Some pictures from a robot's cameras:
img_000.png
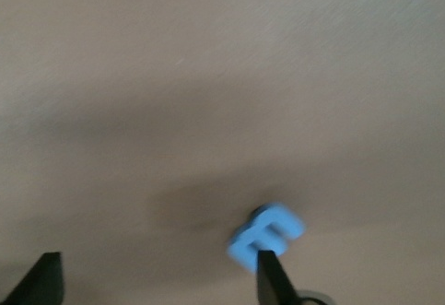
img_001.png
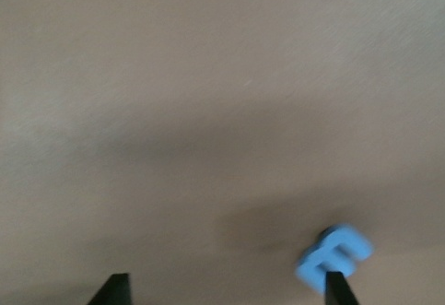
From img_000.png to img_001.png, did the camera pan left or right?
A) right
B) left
B
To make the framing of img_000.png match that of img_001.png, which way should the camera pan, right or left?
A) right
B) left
B
